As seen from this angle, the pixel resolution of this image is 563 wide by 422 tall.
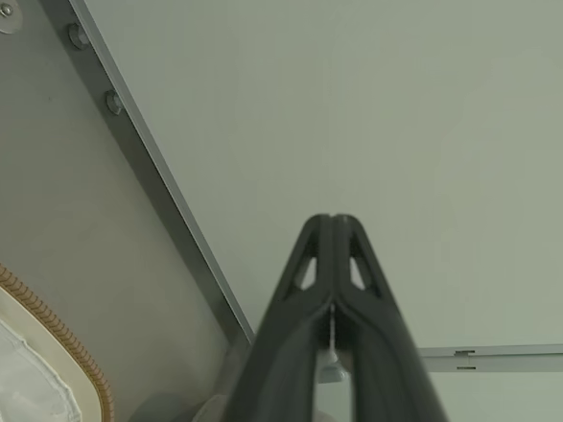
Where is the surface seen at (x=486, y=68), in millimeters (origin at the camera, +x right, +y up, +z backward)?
(238, 165, -522)

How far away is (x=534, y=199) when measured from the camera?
0.612 metres

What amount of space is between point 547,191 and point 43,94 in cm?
67.5

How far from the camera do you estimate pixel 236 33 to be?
571mm

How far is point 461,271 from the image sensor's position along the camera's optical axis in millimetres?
722

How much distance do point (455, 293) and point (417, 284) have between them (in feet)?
0.207

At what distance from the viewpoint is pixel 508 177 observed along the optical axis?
1.972 feet

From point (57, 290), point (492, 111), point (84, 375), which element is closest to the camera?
point (84, 375)

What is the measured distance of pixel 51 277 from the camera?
0.610 metres

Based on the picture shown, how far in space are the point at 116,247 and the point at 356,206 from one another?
0.364 meters

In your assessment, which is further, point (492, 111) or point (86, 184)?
point (86, 184)

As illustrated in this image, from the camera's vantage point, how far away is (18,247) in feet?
1.875

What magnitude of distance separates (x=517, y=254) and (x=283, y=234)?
360mm

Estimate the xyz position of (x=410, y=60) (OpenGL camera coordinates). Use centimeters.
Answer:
(15.4, 17.7, -54.0)

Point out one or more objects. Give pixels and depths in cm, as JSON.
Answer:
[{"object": "basket", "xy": [82, 363], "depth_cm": 46.0}]

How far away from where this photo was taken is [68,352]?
451 mm

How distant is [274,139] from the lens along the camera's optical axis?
0.652m

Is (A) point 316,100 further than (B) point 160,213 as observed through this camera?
No
